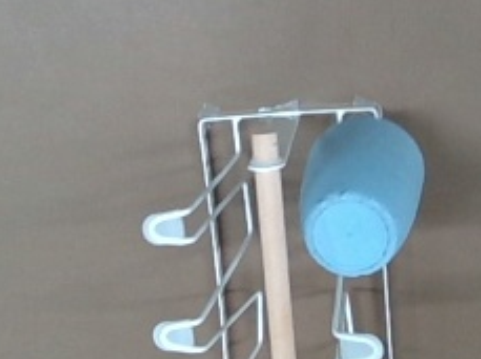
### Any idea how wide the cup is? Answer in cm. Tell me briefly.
Probably around 7 centimeters.

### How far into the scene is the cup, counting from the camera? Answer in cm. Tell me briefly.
About 45 centimeters.

